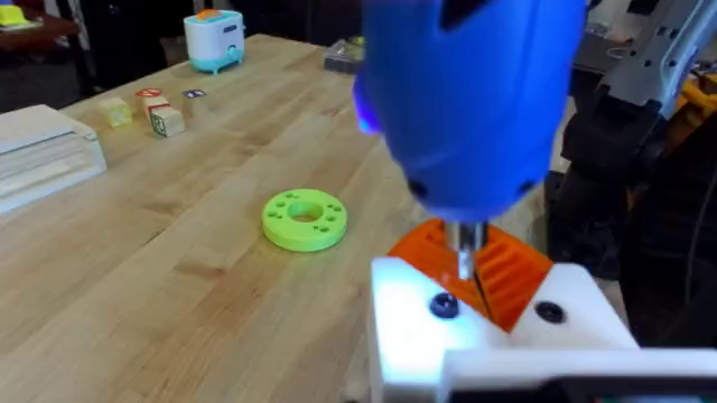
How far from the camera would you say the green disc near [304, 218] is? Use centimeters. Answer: 44.5 centimeters
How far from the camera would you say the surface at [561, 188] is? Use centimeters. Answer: 47.9 centimeters
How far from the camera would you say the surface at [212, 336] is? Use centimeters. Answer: 31.9 centimeters
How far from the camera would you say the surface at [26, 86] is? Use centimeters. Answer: 254.1 centimeters
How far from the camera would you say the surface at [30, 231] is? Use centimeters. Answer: 39.4 centimeters
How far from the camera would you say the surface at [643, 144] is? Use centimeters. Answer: 39.3 centimeters
